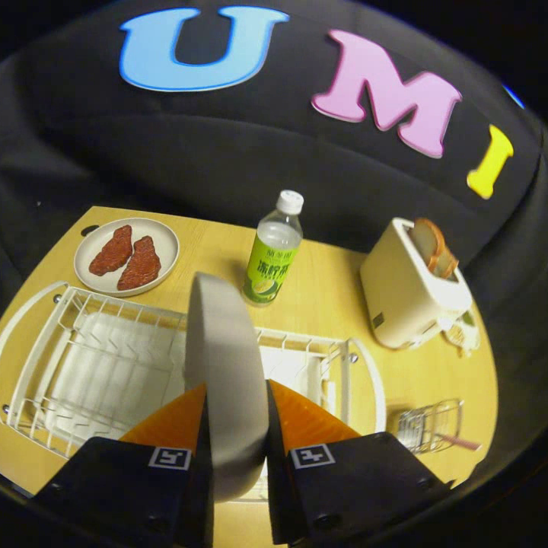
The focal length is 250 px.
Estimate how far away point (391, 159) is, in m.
0.411
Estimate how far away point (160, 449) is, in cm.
6.5
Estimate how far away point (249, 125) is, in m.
0.390
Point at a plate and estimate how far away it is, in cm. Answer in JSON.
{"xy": [147, 227], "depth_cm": 46.9}
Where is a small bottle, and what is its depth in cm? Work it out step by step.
Location: (279, 237)
Opposite edges: (254, 241), (295, 254)
Size in pixels = sqrt((295 - 254)**2 + (254 - 241)**2) = 43 px
Physical size ~ 5.5 cm
Depth = focal length * physical size / size in pixels = 250 * 5.5 / 43 = 32.0 cm
